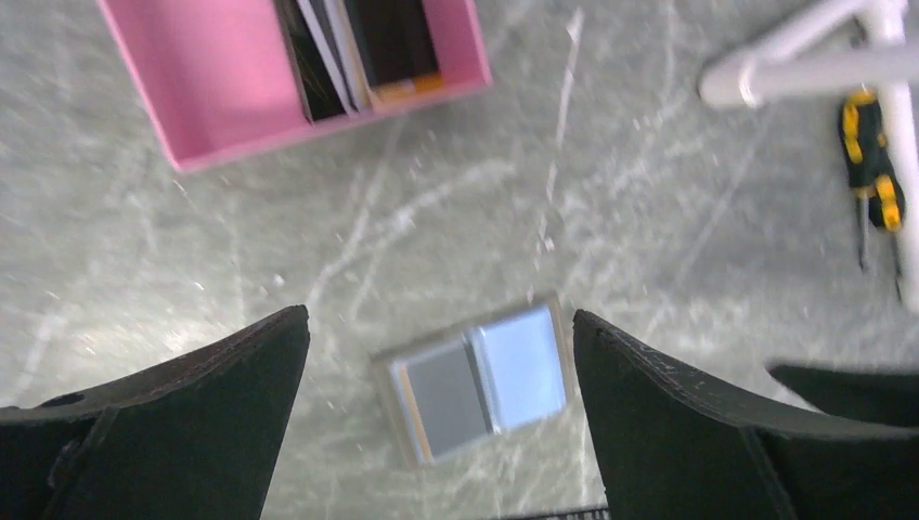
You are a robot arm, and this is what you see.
Would you say the pink box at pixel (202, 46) is left or right of the gripper?
1: left 2: right
1
Does the TCP fall short of the pink box after 30 cm along its heading?
1: Yes 2: No
2
